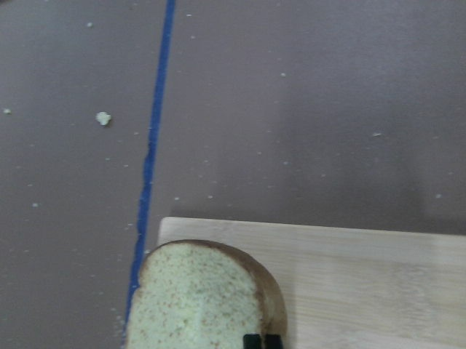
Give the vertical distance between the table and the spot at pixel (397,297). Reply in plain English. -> It's 1.7 cm up.
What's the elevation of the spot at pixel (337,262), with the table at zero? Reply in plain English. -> Its height is 1.7 cm.
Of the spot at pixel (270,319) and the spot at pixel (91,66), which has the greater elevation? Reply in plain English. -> It's the spot at pixel (270,319).
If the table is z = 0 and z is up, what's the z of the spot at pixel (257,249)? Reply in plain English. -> It's 1.6 cm up.
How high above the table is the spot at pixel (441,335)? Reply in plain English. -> Its height is 1.6 cm.
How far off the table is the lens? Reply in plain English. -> The camera is at 23.2 cm.
